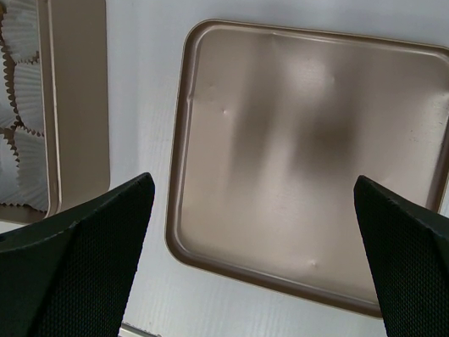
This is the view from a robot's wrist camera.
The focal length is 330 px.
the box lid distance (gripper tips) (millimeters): 92
